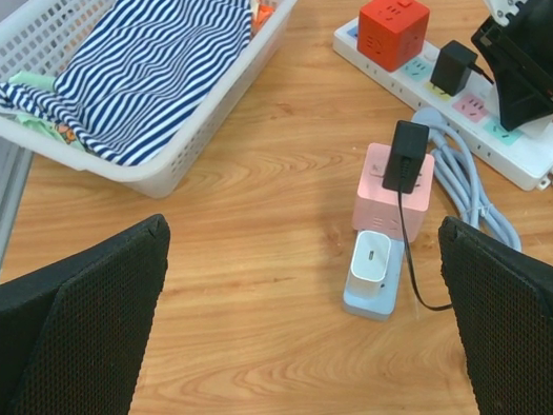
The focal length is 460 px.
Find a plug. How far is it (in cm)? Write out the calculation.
Position in the image: (411, 133)
Edge pixels: (398, 190), (415, 123)
Span in the image = sqrt((415 - 398)^2 + (190 - 123)^2) = 69 px
True span: about 5.3 cm
Depth = focal length * true span / span in the image = 460 * 5.3 / 69 = 35.3 cm
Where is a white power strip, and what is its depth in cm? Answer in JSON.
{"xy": [523, 152], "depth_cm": 47.0}
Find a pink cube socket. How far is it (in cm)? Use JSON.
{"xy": [377, 217], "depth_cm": 39.2}
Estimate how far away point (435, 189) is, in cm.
48.0
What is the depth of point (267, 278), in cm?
42.5
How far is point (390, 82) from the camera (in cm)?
54.5
